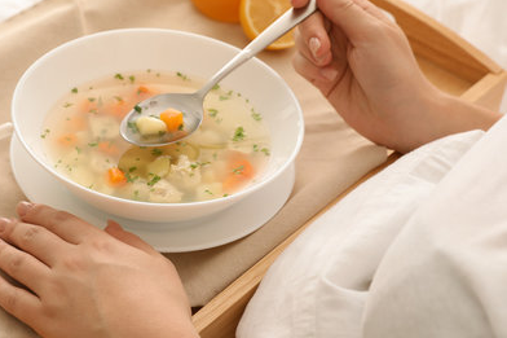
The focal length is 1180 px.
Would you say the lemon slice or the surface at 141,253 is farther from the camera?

lemon slice

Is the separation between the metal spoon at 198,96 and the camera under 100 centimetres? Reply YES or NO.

YES

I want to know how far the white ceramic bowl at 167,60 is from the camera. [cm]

82.8

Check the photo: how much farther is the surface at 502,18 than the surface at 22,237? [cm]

35.1

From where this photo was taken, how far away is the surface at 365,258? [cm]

65.5

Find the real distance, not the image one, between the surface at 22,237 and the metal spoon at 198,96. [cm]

16.2

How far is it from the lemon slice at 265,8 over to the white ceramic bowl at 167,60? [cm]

11.8

